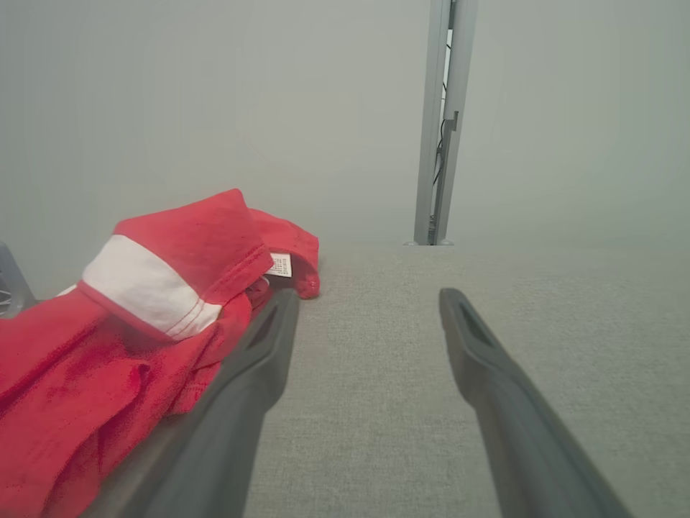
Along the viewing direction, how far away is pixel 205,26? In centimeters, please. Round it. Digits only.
57
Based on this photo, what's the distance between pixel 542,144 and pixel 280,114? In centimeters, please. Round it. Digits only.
48
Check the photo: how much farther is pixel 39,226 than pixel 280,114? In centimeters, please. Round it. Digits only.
15
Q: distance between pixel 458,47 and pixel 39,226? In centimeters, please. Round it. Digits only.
91
